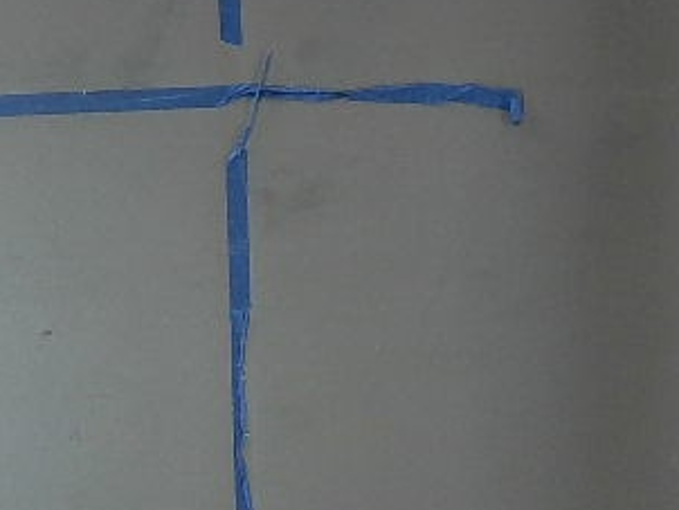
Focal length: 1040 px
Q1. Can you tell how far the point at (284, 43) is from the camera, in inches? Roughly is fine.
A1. From the lens, the point at (284, 43) is about 19in away.

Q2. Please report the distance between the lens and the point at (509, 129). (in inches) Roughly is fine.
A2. The range from the camera to the point at (509, 129) is 20in.

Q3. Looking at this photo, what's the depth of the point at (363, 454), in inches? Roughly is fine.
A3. The z-distance from the camera to the point at (363, 454) is 20in.

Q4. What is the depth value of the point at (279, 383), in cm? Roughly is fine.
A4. The point at (279, 383) lies at roughly 51cm from the camera.

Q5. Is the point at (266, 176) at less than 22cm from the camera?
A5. no

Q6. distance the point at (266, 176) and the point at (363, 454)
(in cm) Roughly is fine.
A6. The point at (363, 454) lies at a distance from the point at (266, 176) of about 15cm.

